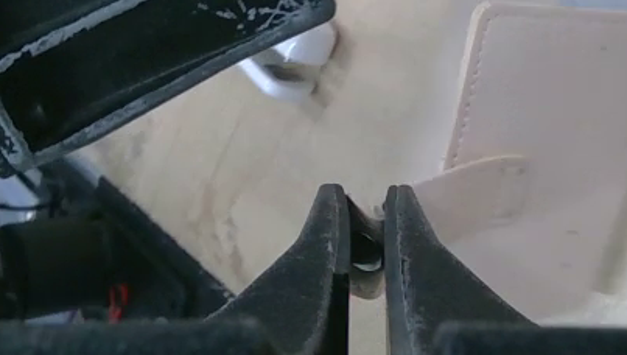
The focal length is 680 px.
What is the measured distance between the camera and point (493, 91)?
7.47 inches

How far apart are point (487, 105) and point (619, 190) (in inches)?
2.65

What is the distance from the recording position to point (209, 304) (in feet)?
1.342

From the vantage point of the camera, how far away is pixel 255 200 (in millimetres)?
375

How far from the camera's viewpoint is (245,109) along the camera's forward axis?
37.5cm

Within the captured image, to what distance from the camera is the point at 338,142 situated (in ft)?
1.066

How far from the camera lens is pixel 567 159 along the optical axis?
208mm

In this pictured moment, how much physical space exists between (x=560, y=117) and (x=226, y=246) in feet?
0.795

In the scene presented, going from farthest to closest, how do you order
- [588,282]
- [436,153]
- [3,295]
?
[3,295], [436,153], [588,282]

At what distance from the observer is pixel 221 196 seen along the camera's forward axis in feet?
1.303

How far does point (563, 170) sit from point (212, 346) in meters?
0.195

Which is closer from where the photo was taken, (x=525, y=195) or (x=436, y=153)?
(x=525, y=195)

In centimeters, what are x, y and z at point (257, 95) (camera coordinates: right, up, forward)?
(-2.9, 4.4, 36.6)

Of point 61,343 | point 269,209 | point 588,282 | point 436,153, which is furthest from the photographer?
point 269,209

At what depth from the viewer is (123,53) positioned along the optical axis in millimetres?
161

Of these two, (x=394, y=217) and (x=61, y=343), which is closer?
(x=61, y=343)

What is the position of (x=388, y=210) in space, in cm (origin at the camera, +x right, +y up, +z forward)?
(1.4, -0.6, 12.6)

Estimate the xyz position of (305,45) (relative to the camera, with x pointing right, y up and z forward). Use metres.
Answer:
(-0.003, 0.060, 0.307)

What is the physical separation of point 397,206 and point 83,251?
35.8cm

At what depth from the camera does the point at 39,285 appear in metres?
0.426

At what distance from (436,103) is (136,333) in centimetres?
25.6

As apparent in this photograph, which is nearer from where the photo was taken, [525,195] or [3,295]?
[525,195]
